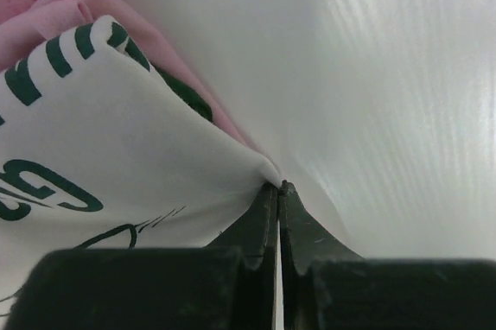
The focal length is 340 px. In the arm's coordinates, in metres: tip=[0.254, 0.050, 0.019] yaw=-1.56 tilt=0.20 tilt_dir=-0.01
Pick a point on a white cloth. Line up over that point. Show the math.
White cloth: pixel (109, 162)
Spot straight below the gripper: (279, 180)
Offset right in the picture ≈ -0.060 m
Offset up in the picture ≈ 0.032 m
Picture right, in the arm's axes = (cos(yaw), sin(yaw)) = (cos(-1.56), sin(-1.56)) = (0.011, -1.000)
Picture up, in the arm's axes = (-sin(yaw), cos(yaw)) = (1.000, 0.011)
Move = offset right * picture right + offset up * picture up = -0.060 * (0.011, -1.000) + 0.032 * (1.000, 0.011) = (0.031, 0.060) m
New position = tip + move = (0.254, 0.050) + (0.031, 0.060) = (0.285, 0.110) m
Length of the move = sqrt(0.031^2 + 0.060^2) = 0.068 m
Lined up before moving (within 0.02 m)? 0.068 >= 0.02, so no
